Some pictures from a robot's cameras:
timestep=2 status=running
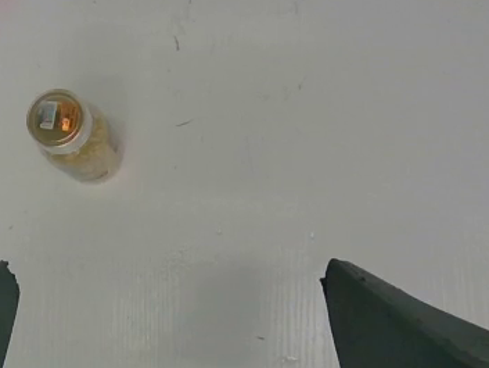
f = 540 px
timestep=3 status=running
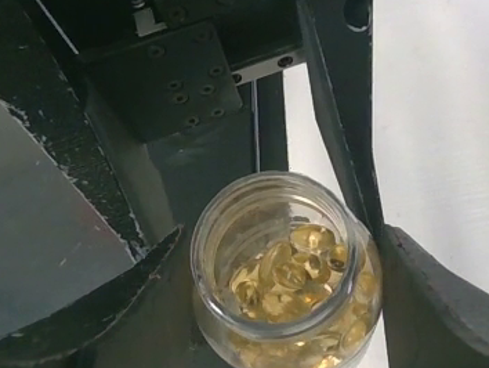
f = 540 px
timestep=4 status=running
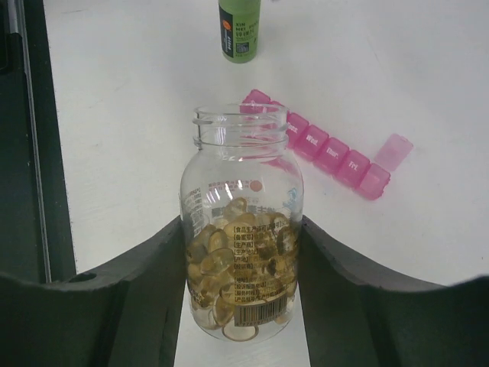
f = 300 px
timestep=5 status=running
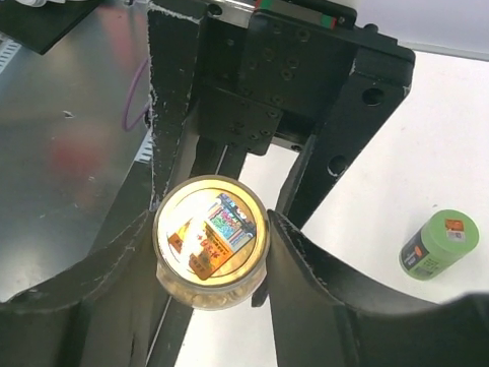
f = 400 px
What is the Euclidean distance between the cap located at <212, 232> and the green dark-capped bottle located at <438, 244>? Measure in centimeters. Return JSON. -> {"answer_cm": 36.4}
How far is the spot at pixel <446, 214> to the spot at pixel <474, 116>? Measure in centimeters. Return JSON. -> {"answer_cm": 27.0}
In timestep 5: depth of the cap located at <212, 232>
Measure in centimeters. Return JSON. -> {"answer_cm": 12.8}
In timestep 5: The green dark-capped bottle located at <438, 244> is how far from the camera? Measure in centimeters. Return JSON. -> {"answer_cm": 42.2}
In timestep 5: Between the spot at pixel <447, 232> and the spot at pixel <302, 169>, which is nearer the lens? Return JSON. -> {"answer": "spot at pixel <302, 169>"}
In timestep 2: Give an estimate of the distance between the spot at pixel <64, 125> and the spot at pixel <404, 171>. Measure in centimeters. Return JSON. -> {"answer_cm": 25.1}
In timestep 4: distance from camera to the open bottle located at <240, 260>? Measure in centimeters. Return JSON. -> {"answer_cm": 10.9}
